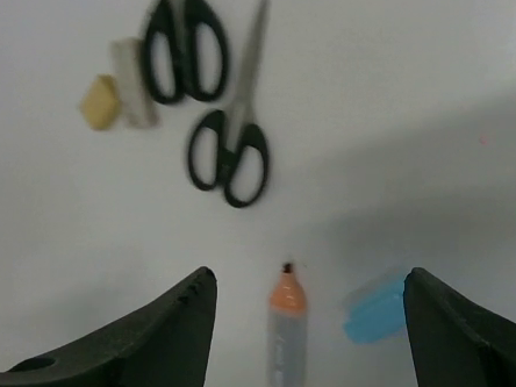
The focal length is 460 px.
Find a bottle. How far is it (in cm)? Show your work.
Position in the image: (288, 305)
Opposite edges: (268, 338), (305, 339)
Apparent size = √((305 − 268)² + (339 − 338)²) = 37 px
True size ≈ 2.3 cm
Depth = focal length × true size / apparent size = 460 × 2.3 / 37 = 28.6 cm
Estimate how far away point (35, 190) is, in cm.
37.2
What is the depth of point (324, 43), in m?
0.228
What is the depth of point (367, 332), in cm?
24.0
